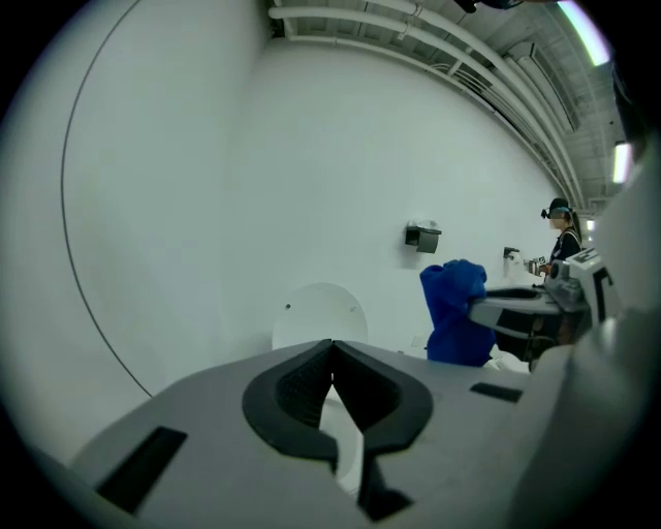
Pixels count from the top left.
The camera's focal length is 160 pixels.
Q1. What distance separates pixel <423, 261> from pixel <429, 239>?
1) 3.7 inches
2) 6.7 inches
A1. 2)

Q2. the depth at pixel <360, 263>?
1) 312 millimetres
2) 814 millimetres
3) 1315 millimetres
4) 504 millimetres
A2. 2)

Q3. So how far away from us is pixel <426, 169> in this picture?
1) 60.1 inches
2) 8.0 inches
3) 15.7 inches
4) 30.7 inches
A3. 4)

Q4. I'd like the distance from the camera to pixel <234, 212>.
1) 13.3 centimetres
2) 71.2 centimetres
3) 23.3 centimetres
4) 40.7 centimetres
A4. 2)

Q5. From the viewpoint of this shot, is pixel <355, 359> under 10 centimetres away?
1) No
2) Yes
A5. 2)

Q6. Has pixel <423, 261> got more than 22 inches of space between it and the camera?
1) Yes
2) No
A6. 1)

